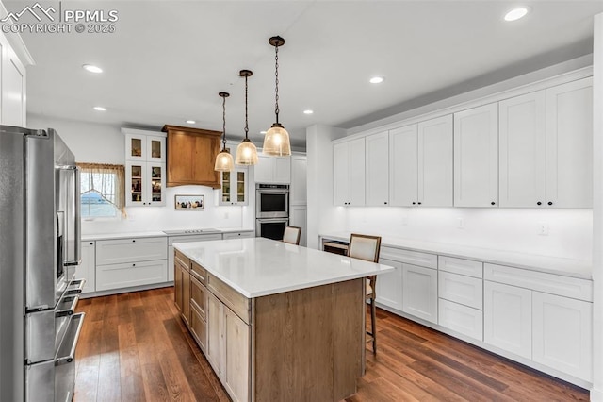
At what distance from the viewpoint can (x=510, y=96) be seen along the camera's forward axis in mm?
2826

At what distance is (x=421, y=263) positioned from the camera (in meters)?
3.32

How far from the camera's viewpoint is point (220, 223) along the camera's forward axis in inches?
231

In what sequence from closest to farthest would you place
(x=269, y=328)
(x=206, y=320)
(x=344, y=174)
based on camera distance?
(x=269, y=328) < (x=206, y=320) < (x=344, y=174)

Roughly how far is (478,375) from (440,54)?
2.64 meters

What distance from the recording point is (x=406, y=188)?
387 centimetres

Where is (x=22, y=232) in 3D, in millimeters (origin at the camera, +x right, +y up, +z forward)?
(-1237, -140, 1354)

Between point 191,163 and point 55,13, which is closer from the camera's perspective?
point 55,13

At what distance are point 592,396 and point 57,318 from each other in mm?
3361

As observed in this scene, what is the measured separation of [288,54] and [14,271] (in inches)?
90.5

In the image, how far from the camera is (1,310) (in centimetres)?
131

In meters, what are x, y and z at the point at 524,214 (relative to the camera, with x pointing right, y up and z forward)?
(2.20, -0.13, 3.02)

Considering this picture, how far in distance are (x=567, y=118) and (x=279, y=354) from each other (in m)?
2.84

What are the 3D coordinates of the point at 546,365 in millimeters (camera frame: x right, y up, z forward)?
(1922, -1288, 2396)

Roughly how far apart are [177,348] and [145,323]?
0.85 meters

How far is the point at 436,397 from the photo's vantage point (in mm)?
2146

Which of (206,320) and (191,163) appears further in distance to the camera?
(191,163)

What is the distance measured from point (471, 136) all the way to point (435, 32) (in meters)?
1.30

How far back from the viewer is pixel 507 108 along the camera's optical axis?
2.85m

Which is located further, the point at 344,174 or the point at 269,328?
the point at 344,174

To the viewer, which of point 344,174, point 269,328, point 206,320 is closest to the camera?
point 269,328

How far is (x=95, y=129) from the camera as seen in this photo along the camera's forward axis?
4867 mm

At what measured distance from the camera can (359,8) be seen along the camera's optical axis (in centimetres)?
199
